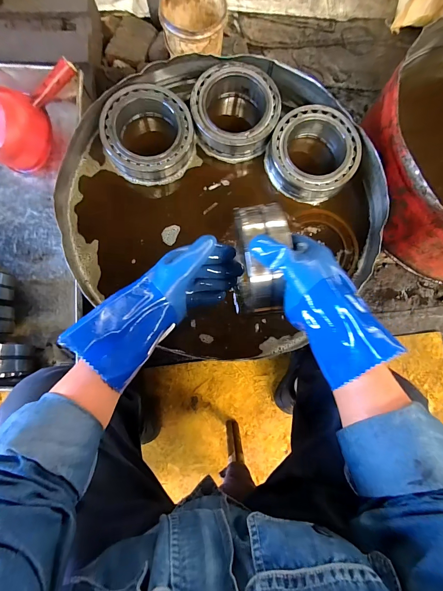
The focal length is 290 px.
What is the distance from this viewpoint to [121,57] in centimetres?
83.0

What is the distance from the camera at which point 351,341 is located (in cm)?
30.9

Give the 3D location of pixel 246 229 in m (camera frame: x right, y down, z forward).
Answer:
(0.032, -0.086, 0.377)

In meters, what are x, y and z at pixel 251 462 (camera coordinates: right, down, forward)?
(0.080, 0.447, 0.781)

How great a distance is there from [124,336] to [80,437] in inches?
4.29

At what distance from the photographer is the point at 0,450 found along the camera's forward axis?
0.267 metres

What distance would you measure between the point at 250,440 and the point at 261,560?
599mm

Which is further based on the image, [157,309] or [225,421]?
[225,421]

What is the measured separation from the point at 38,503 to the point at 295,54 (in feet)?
3.985

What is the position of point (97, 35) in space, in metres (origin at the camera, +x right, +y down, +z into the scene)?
(-0.344, -0.718, 0.804)

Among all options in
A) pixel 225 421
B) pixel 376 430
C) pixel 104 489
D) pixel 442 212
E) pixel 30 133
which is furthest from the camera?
pixel 225 421

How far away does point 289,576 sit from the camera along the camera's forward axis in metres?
0.214

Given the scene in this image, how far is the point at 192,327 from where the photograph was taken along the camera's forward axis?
0.511m

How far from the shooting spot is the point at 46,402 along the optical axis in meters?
0.303

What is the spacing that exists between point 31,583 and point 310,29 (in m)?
1.322

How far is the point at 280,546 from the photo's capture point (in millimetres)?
227

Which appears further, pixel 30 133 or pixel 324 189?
pixel 30 133

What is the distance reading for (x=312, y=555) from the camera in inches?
8.77

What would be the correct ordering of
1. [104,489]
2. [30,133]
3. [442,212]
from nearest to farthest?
[104,489]
[442,212]
[30,133]

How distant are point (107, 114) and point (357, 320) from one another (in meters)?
0.517

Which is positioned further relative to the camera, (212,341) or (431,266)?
(431,266)

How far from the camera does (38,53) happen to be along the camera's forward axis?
29.08 inches

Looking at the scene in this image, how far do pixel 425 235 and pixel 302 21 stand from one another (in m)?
0.830
